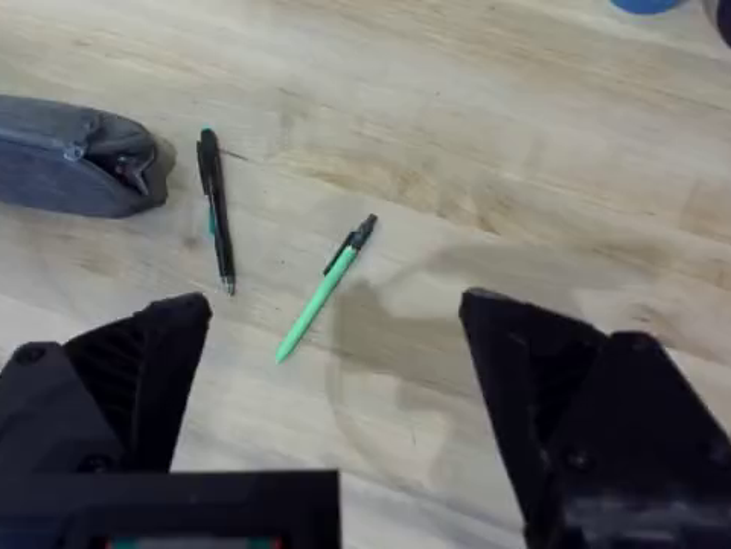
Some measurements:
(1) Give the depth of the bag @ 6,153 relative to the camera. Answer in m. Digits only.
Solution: 0.409
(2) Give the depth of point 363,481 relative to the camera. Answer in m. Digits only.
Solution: 0.463
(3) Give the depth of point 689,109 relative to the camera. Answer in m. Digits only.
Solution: 0.451
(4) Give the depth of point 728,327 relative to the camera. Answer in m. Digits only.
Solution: 0.448
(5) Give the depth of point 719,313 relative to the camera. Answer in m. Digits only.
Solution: 0.448
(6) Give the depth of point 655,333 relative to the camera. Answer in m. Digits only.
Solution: 0.451
